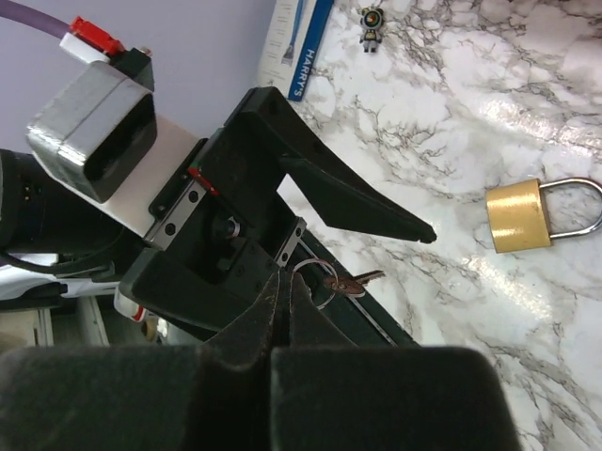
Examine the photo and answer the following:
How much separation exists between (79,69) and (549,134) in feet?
2.136

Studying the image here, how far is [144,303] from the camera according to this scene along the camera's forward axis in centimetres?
14.9

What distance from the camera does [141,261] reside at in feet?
0.503

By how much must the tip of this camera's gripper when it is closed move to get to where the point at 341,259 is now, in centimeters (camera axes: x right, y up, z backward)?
(6.4, -2.9, -40.7)

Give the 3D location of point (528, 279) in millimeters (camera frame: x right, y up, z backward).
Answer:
(225, -52, -366)

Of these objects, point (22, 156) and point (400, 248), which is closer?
point (22, 156)

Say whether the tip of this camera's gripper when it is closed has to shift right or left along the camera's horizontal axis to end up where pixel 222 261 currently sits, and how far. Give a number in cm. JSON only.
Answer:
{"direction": "left", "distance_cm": 3.8}

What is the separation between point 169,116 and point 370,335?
529 millimetres

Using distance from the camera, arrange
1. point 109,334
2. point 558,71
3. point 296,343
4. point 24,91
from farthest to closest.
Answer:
1. point 109,334
2. point 24,91
3. point 558,71
4. point 296,343

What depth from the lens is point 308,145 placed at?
201mm

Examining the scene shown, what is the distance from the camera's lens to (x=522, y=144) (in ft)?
1.223

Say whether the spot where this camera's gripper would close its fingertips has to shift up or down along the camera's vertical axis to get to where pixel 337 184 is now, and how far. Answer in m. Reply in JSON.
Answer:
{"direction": "up", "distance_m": 0.043}

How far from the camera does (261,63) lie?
67.1 cm

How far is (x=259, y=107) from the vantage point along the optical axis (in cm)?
18.5

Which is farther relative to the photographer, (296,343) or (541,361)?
(541,361)

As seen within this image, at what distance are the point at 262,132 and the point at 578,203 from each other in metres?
0.310

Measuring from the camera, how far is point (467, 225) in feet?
1.356

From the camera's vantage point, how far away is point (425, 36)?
0.458 m

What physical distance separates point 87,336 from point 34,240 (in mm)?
2786

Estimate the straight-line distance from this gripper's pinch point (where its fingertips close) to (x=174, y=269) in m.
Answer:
0.050

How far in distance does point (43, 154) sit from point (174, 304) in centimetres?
7.5

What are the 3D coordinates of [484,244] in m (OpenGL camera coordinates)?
(0.197, -0.019, -0.398)

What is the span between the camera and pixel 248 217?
203 millimetres

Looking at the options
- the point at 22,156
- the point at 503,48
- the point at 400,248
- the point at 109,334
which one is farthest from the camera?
the point at 109,334

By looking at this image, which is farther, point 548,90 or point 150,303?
point 548,90

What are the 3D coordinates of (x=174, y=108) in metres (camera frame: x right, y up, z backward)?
(-0.241, 0.222, -0.686)

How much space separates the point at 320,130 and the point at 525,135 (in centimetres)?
30.8
